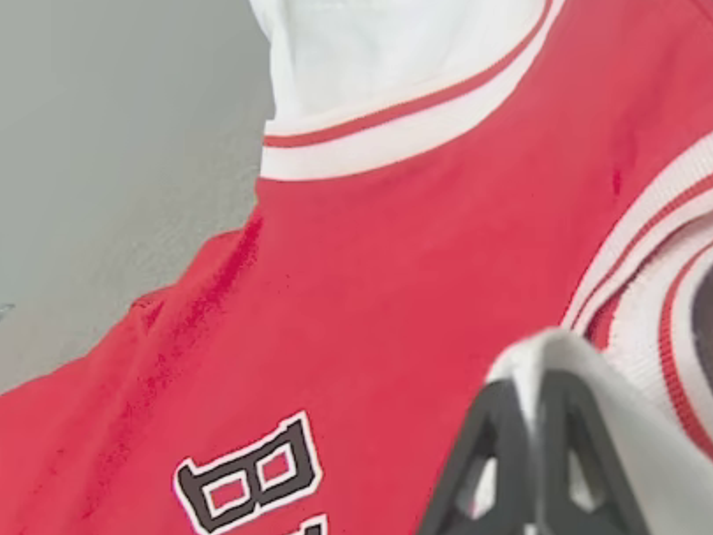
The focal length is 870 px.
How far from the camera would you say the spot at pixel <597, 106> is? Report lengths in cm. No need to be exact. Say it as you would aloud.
seventeen centimetres
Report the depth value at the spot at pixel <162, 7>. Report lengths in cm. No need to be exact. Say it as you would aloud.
sixty-eight centimetres
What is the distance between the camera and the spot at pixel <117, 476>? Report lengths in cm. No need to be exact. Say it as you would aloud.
thirty-one centimetres
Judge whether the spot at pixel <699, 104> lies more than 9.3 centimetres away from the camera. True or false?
true
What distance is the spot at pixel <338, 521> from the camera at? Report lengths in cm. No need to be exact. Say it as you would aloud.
twenty centimetres
